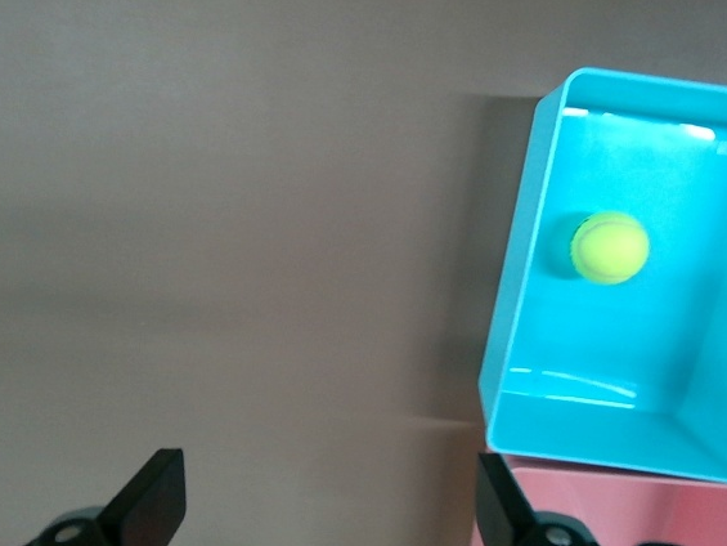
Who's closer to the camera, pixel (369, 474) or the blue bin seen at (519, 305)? The blue bin seen at (519, 305)
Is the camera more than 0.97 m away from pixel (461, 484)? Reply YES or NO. NO
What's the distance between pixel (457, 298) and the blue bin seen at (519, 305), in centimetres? 10.2 cm
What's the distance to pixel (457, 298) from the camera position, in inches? 19.6 in
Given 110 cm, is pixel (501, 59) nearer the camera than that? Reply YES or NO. YES
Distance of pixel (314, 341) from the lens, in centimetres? 51.2 cm
